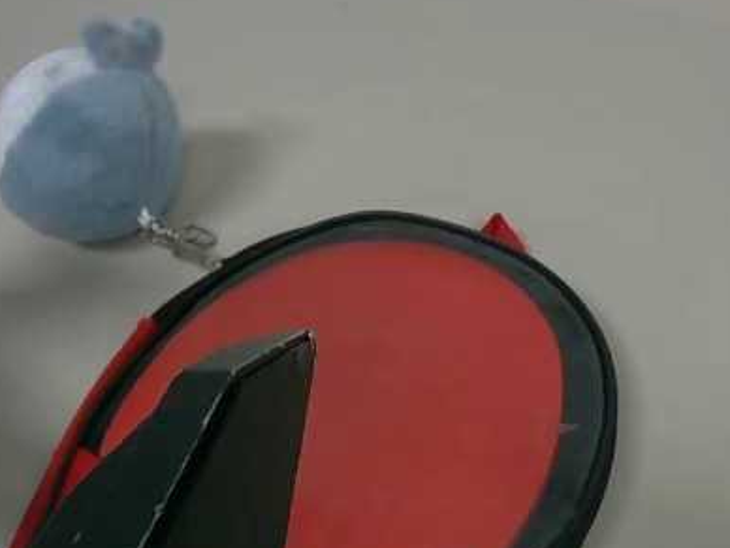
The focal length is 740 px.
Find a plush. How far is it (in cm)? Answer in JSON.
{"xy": [85, 149], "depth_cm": 29.1}
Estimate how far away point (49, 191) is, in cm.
28.7
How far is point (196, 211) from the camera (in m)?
0.326
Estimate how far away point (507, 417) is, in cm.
23.6
